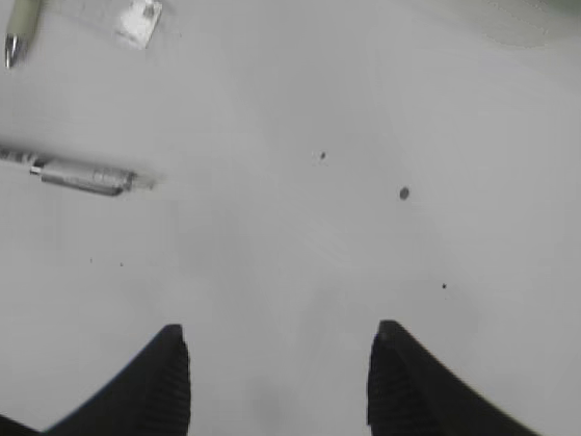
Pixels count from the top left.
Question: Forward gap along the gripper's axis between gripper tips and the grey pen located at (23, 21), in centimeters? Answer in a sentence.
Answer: Counting only the direction the gripper points, the grey pen located at (23, 21) is ahead of the jaw tips by 18.2 cm.

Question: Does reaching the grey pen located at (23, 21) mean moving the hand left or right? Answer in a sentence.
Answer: The side of the gripper that the grey pen located at (23, 21) is on is the left.

